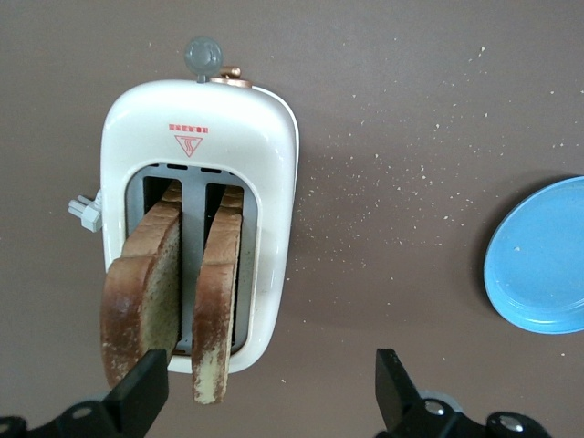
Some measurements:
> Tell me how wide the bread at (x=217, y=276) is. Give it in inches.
0.8 in.
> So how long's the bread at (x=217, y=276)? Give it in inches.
5.4 in.
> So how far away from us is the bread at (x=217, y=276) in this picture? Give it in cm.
18.3 cm.
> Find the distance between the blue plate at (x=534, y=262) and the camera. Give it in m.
0.419 m.
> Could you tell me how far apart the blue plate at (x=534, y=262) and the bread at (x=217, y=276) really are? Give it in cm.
40.3 cm.
